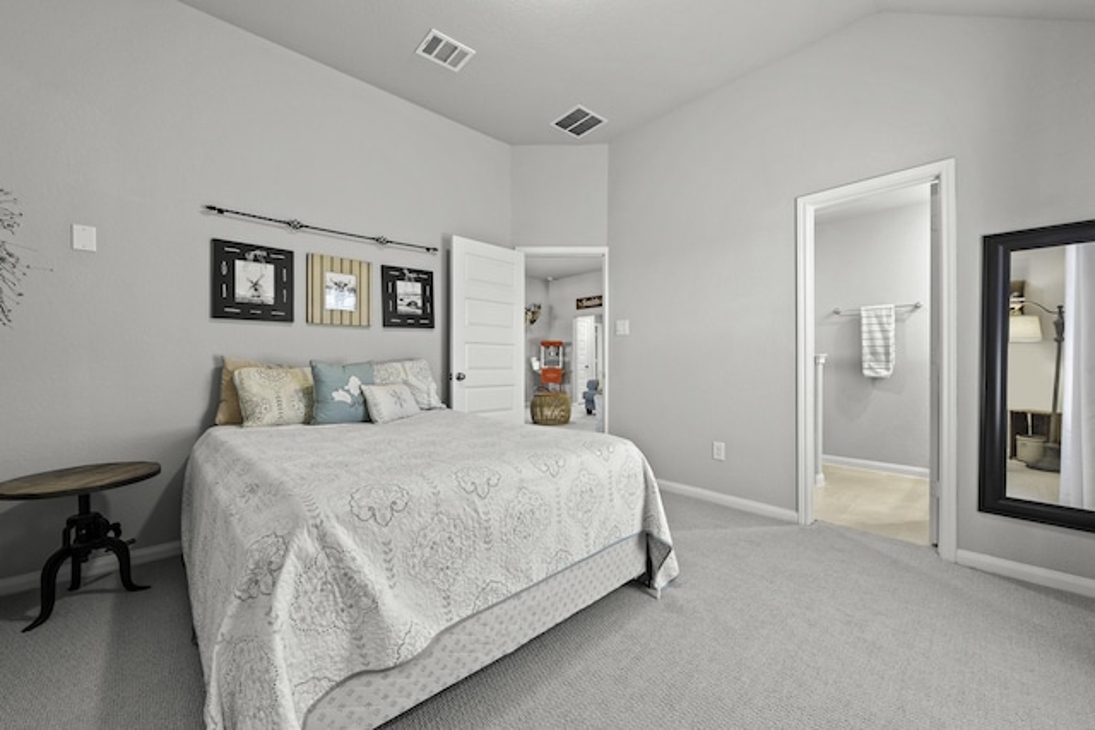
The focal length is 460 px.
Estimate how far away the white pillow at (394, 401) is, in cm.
271.3
